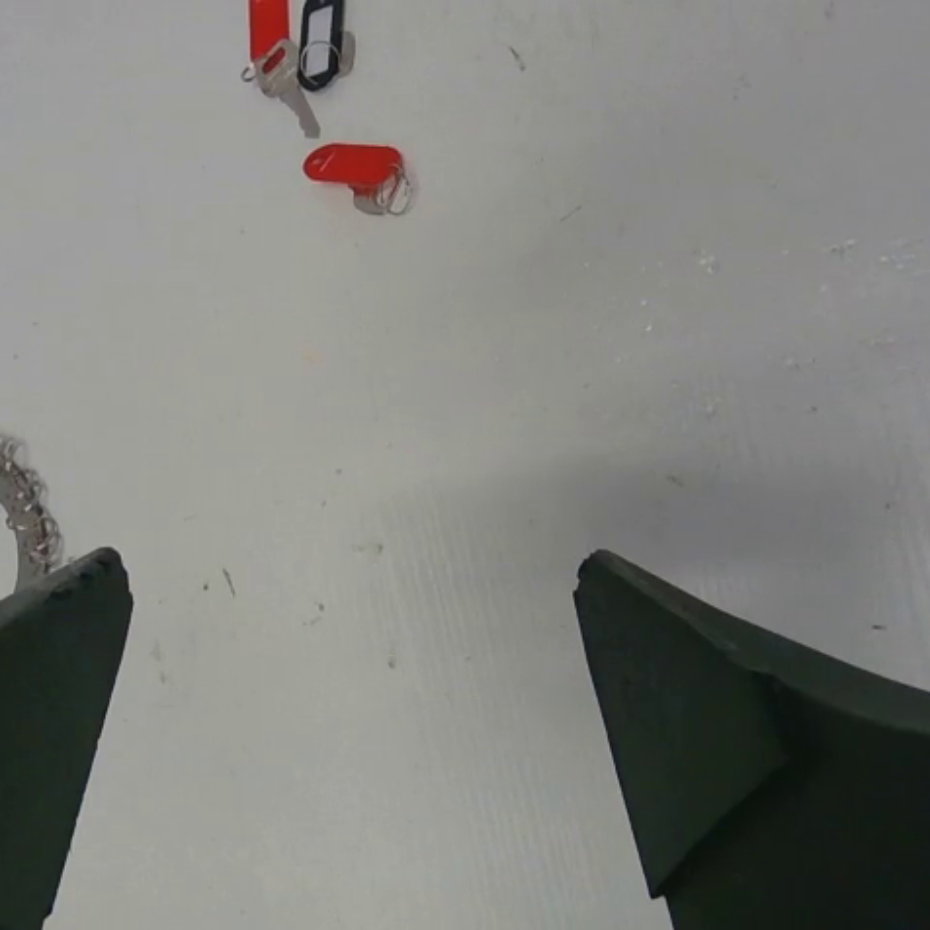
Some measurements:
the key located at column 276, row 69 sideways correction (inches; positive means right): -1.6
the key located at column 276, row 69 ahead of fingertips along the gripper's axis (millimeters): 297
